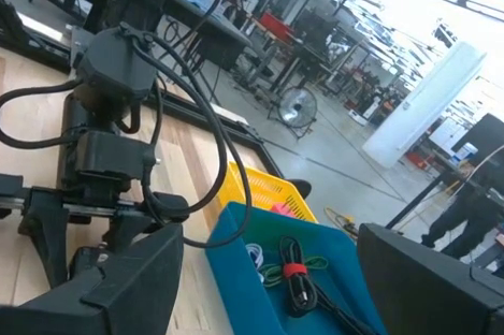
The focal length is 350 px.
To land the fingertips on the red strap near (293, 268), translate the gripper 2.4in right, 8.6in down and 11.4in forward.
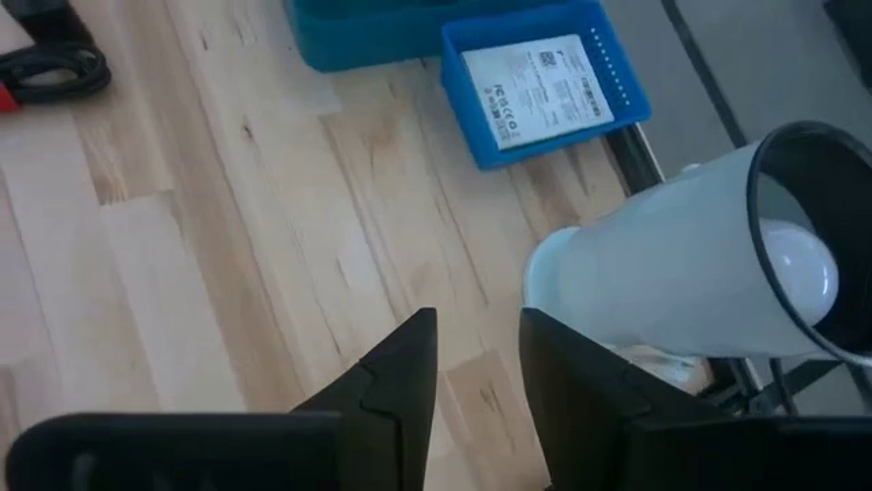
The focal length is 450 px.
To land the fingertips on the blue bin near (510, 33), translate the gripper 1.9in right, 3.7in up and 11.9in forward.
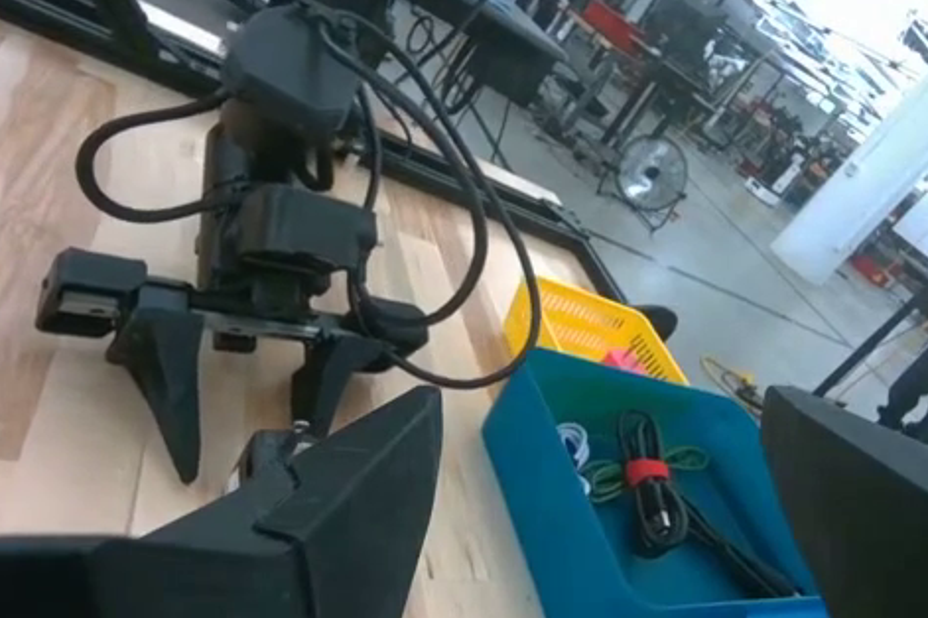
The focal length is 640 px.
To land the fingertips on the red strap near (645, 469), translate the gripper 2.4in right, 8.6in down and 11.4in forward.
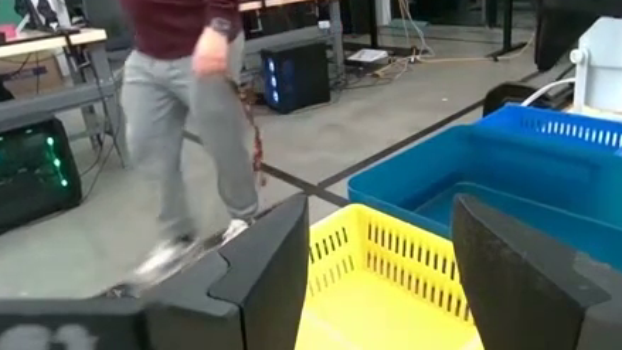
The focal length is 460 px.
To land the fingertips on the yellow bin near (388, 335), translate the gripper 0.8in right, 6.7in down and 5.6in forward.
